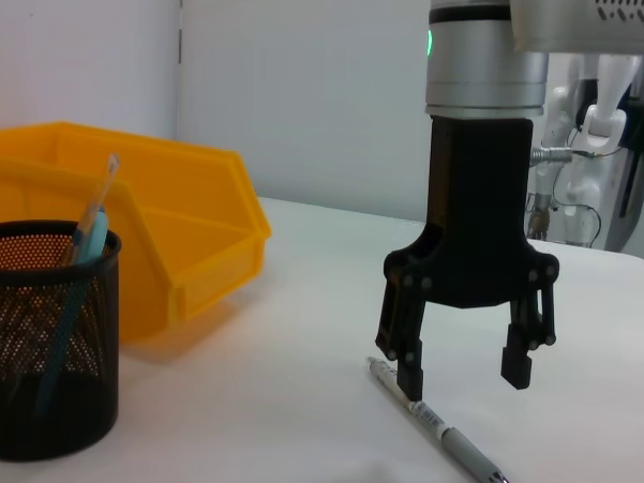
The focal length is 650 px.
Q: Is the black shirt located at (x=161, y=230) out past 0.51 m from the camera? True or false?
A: I can't tell, because I don't see any black shirt.
Q: I need to know if point (x=600, y=336) is closer than 0.41 m to the camera. True or false?
A: False.
Q: Where in the image can you see a pen?
A: (x=440, y=424)
Q: From the camera, how far is point (x=162, y=157)? I need it in m. Roughly is fine.
A: 0.54 m.
